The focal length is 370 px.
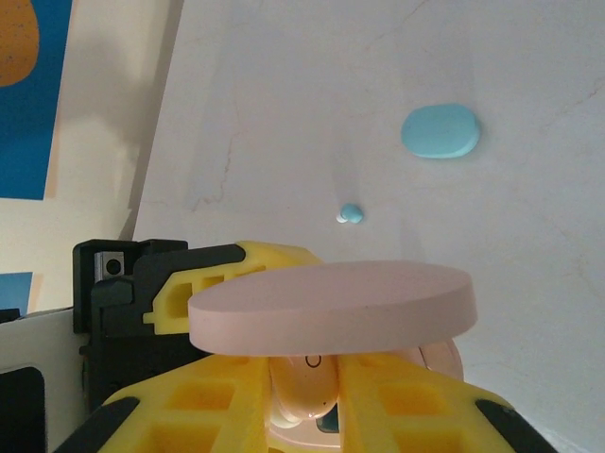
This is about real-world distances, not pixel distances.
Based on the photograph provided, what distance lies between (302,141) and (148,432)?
374 millimetres

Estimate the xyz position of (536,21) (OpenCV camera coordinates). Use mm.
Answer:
(175, -150, 270)

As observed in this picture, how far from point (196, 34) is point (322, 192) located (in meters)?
0.34

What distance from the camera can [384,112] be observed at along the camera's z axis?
0.35 meters

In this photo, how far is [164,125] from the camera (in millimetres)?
590

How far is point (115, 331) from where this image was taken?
0.13m

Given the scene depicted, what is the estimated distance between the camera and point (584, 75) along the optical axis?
0.826 ft

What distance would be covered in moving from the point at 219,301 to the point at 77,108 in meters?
0.62

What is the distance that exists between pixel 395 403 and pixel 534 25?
312mm

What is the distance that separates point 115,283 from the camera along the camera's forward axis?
0.413 ft

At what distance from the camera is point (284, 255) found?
111mm

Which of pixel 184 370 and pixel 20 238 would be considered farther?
pixel 20 238

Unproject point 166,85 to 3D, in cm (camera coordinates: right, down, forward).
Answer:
(-21.2, -22.4, 58.9)

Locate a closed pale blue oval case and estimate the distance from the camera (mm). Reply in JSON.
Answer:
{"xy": [440, 130], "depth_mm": 288}

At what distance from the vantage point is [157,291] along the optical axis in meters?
0.12

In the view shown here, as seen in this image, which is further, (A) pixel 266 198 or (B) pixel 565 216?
(A) pixel 266 198

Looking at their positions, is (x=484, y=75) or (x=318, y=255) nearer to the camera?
(x=484, y=75)

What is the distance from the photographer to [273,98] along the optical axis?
1.438 feet

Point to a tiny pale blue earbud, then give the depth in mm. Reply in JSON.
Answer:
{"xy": [351, 213], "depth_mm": 356}
